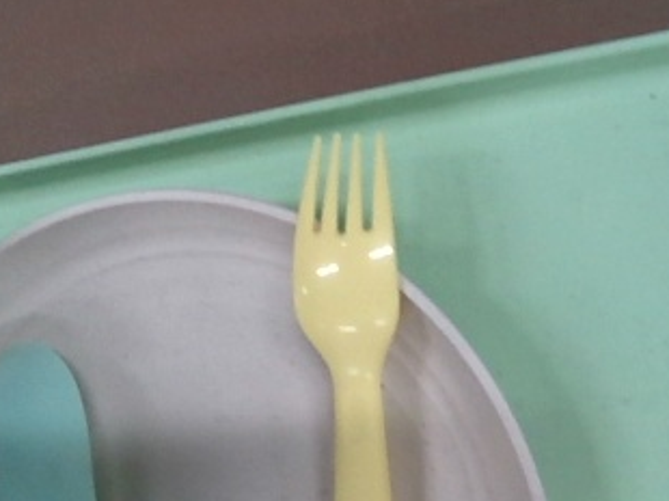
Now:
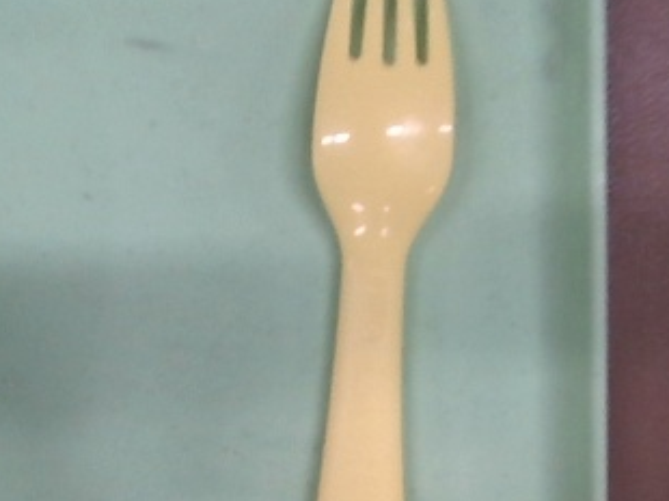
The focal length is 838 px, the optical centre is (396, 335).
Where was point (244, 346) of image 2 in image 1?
out of view
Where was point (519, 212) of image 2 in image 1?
out of view
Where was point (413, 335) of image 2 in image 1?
out of view
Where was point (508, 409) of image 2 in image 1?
out of view
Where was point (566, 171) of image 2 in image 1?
out of view
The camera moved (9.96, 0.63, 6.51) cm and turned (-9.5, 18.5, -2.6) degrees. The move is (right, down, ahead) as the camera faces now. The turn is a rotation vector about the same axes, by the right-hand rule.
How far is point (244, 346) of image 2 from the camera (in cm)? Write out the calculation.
Same point in image 1: out of view, so can't triangulate
Depth by eye ≈ 16.2 cm
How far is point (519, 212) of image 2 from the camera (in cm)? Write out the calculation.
Same point in image 1: out of view, so can't triangulate
Depth by eye ≈ 16.1 cm
